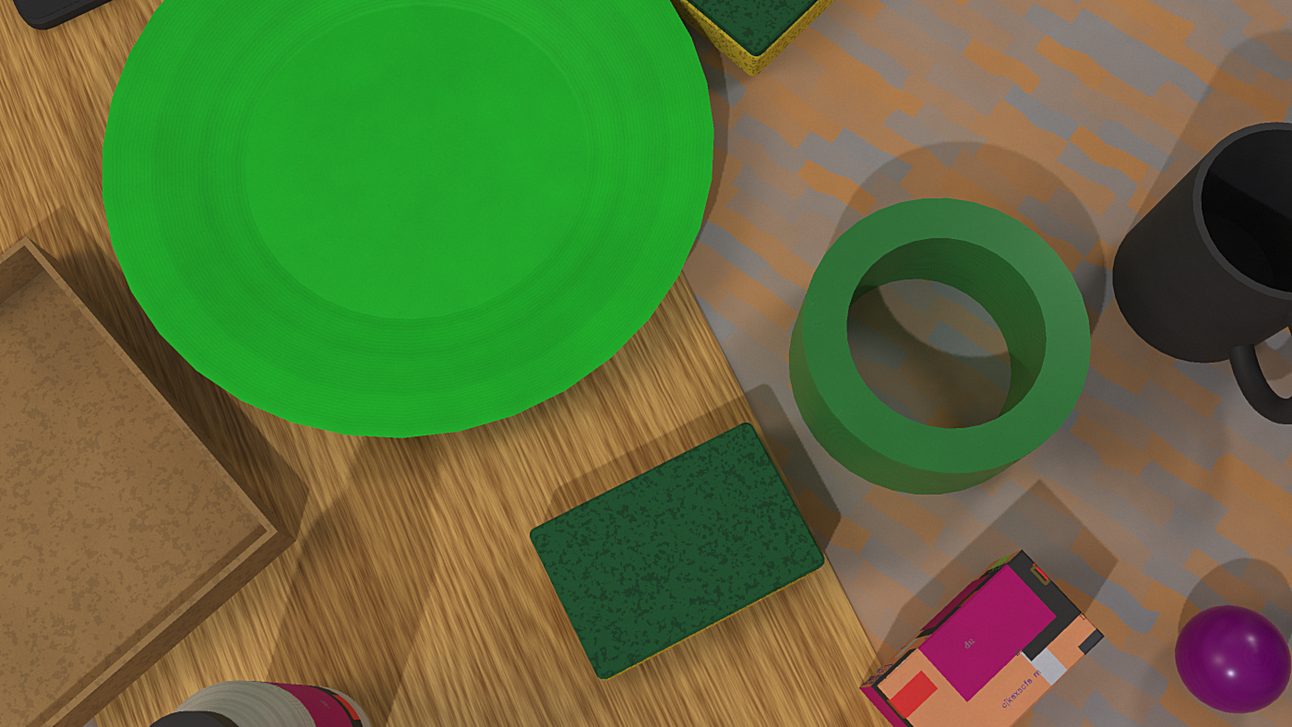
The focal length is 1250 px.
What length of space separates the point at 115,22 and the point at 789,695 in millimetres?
416

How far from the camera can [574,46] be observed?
0.553m

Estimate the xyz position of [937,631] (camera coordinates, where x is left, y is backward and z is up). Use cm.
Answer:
(-10.5, -45.1, -9.7)

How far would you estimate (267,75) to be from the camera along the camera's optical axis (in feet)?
1.811

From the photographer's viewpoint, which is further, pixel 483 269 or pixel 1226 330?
pixel 483 269

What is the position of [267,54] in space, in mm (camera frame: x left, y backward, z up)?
(167, -553, 136)

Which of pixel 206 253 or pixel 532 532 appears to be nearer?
pixel 532 532

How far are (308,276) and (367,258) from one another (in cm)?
2.6

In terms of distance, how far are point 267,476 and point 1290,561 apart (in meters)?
0.413

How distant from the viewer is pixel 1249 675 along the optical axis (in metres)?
0.451

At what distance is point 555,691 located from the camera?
0.486 m

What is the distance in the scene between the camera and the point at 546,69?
55.4 centimetres

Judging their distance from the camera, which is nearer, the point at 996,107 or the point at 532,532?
the point at 532,532

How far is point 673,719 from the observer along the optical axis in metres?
0.483

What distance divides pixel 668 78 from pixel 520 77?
0.067 meters

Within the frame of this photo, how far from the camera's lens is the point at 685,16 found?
1.837 ft

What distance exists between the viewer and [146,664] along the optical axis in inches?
18.99
